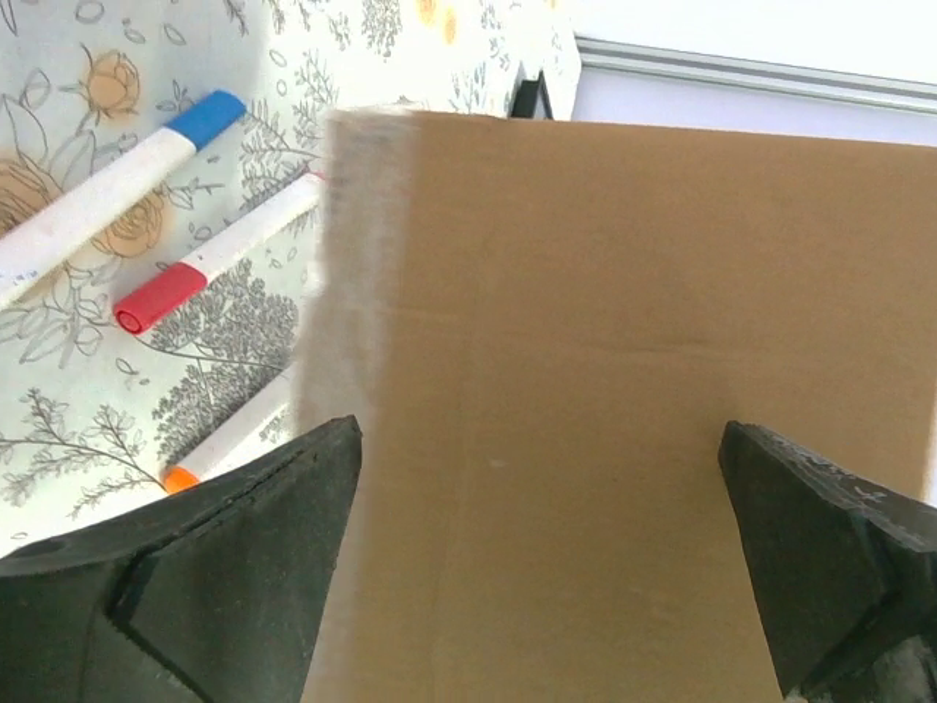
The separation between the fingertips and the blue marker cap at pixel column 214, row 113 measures 6.8 inches.
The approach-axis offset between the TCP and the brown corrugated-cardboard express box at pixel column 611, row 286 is 1.1 inches.
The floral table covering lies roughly 6.2 inches from the fingertips.
